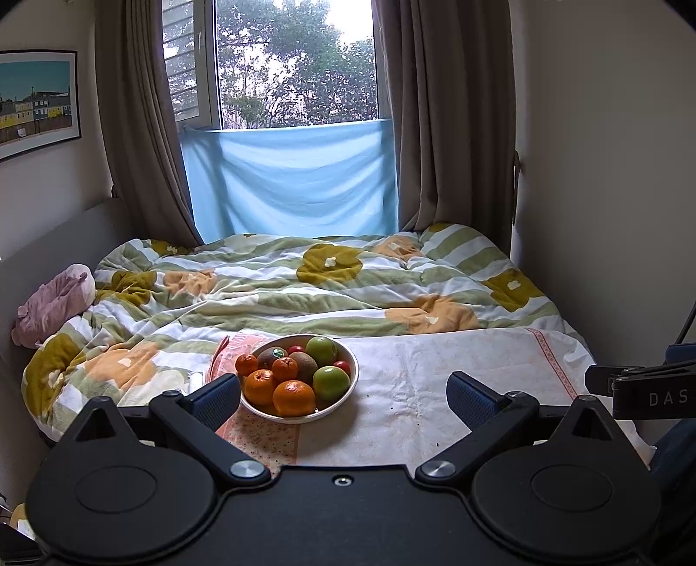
farther from camera (the white bowl seen at column 348, row 394 vs the striped flowered duvet seen at column 305, row 283):
The striped flowered duvet
farther from camera (the white cloth seen at column 435, row 383 vs point column 191, row 197):
Point column 191, row 197
farther from camera (point column 141, row 370 vs point column 408, row 277):
Point column 408, row 277
farther from camera (point column 617, row 235 vs point column 123, row 298):
Point column 123, row 298
point column 152, row 285 camera range:
111.4 centimeters
point column 335, row 289 depth value:
112.3 centimeters
Euclidean the white bowl seen at column 348, row 394–the striped flowered duvet seen at column 305, row 283:
76.3 centimeters
